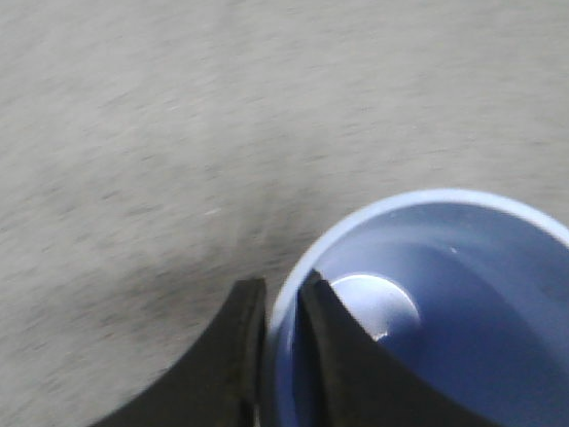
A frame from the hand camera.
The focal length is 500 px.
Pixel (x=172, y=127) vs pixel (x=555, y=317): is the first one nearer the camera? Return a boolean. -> false
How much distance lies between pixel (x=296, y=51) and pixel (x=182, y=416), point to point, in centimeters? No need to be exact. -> 27
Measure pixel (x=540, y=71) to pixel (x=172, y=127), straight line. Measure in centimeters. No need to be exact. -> 24
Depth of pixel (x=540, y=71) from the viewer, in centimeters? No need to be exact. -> 33
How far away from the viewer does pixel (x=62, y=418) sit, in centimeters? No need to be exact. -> 24
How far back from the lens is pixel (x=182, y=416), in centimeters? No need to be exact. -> 7
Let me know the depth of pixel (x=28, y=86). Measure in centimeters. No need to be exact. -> 28
